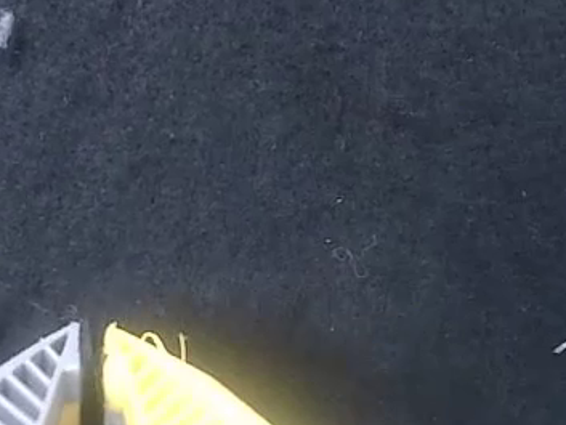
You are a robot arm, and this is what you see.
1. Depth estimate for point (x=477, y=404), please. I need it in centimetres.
18.0 cm
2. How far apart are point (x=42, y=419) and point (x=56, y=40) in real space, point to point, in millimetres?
128 mm
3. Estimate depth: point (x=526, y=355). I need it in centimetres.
18.2 cm
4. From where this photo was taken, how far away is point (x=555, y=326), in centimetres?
18.4 cm
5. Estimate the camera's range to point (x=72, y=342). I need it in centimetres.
13.1 cm
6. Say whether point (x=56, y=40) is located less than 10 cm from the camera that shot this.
no
